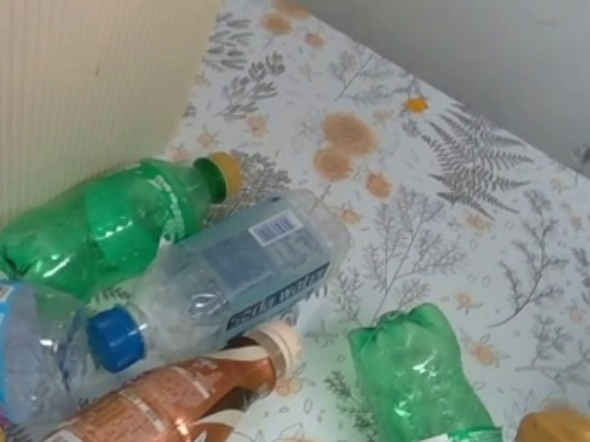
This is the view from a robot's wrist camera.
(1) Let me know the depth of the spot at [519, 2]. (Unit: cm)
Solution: 69
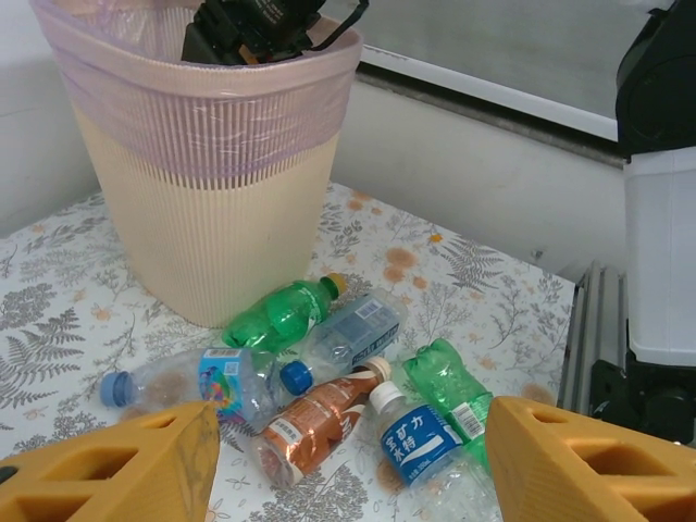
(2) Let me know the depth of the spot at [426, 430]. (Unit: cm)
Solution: 37
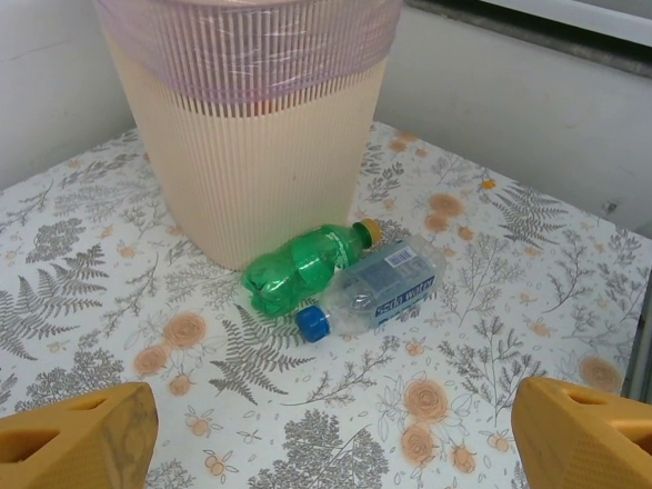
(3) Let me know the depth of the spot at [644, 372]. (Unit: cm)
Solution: 43
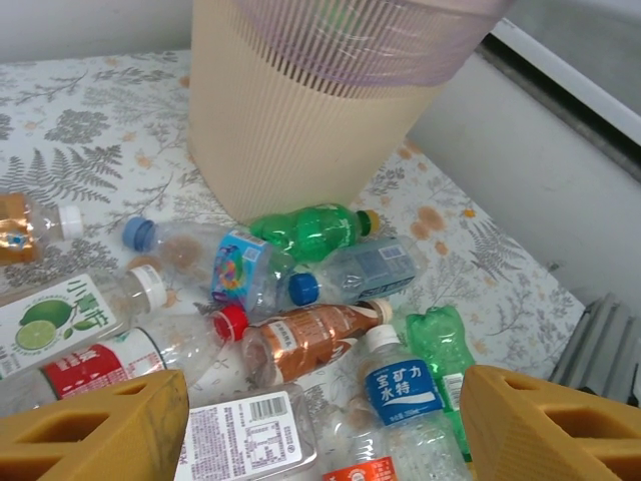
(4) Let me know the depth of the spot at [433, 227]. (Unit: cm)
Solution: 58
